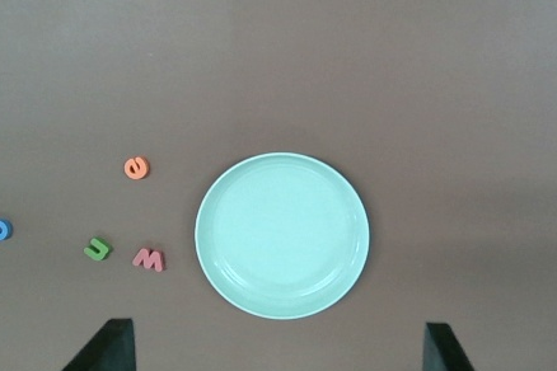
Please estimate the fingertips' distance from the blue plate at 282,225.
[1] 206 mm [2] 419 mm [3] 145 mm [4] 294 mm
[2]
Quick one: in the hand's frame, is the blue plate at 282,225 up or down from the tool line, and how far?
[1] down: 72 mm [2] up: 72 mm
[1]
